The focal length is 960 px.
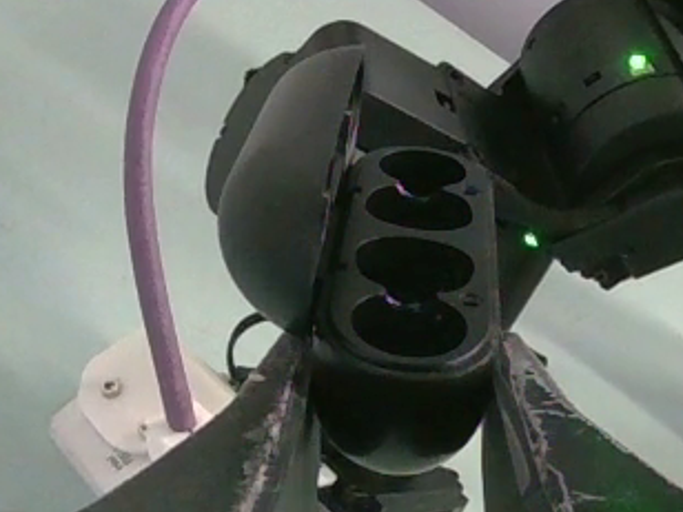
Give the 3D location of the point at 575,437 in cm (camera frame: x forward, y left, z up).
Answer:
(10.0, -2.5, -1.9)

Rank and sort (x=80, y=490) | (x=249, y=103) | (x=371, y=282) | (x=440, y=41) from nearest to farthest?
(x=371, y=282) → (x=249, y=103) → (x=80, y=490) → (x=440, y=41)

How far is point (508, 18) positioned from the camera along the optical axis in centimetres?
88.0

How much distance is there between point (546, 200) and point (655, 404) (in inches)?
14.33

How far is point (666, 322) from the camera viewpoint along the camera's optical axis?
0.673m

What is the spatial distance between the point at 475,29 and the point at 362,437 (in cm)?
82.5

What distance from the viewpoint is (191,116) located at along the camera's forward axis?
0.620 m

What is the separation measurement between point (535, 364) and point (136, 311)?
393mm

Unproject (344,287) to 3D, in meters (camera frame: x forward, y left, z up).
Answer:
(0.119, -0.001, -0.004)

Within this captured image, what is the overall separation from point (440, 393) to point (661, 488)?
0.035m

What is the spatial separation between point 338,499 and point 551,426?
0.212 m

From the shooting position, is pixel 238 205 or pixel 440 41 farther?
pixel 440 41

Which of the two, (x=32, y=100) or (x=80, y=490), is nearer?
(x=80, y=490)

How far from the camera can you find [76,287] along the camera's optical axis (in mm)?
495

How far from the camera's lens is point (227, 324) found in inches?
20.39

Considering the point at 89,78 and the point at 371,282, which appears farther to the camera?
the point at 89,78

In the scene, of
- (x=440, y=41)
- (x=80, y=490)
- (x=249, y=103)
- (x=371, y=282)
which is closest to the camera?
(x=371, y=282)

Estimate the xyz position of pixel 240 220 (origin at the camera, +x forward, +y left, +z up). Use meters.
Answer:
(0.118, 0.012, 0.004)

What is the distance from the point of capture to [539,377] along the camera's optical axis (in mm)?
122

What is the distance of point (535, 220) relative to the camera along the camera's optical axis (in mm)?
285

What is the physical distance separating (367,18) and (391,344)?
0.708 metres

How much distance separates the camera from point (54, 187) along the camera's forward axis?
21.04 inches

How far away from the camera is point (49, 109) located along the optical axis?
0.573m
